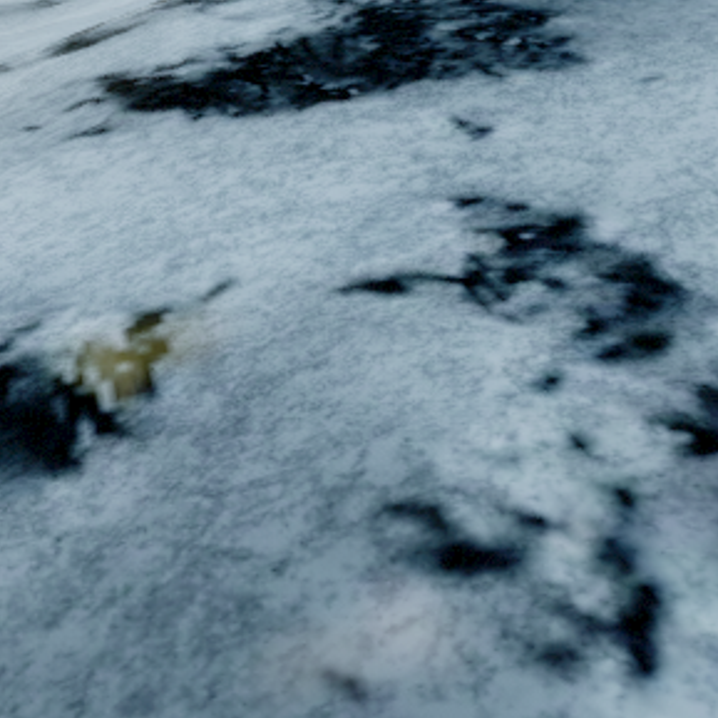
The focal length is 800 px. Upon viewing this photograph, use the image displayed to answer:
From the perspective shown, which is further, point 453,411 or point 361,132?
point 361,132

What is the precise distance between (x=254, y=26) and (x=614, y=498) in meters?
2.14

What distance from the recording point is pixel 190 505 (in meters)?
0.80

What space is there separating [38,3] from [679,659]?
7.19 m

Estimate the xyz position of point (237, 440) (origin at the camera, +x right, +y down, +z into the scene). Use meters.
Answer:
(-0.14, 0.09, 0.87)

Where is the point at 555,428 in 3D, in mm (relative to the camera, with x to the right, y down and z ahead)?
(196, 78, 856)

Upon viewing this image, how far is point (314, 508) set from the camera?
0.77 m

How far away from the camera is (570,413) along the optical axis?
88 centimetres

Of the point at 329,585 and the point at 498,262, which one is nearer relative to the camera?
the point at 329,585

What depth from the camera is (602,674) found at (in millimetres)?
599

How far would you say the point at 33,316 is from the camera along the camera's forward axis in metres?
1.12

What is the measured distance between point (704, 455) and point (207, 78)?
1653 mm

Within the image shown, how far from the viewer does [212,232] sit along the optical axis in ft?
4.41

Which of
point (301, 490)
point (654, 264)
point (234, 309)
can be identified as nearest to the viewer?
point (301, 490)

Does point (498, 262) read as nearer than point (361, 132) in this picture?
Yes

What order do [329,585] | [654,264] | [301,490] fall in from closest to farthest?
1. [329,585]
2. [301,490]
3. [654,264]

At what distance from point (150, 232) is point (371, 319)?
1.70ft

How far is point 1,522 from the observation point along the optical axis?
2.58 ft

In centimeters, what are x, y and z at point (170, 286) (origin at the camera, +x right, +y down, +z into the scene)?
(-28, -10, 117)

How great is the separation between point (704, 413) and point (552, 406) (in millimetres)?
146

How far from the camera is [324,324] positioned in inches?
41.3

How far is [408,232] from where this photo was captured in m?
1.28

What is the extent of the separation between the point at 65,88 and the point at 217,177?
110 centimetres
